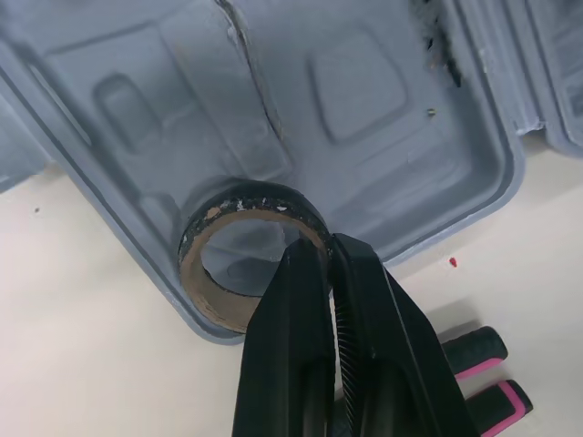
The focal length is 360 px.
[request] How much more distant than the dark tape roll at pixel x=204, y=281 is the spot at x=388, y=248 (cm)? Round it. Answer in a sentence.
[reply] The range offset of the spot at x=388, y=248 beyond the dark tape roll at pixel x=204, y=281 is 2 centimeters.
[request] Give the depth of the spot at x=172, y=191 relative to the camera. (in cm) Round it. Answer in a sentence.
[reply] The photo places the spot at x=172, y=191 at a depth of 11 centimeters.
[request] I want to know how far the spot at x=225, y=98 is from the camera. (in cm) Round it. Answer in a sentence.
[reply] From the lens, the spot at x=225, y=98 is about 10 centimeters away.
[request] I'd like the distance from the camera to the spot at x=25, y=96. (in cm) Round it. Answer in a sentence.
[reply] The spot at x=25, y=96 has a depth from the camera of 9 centimeters.
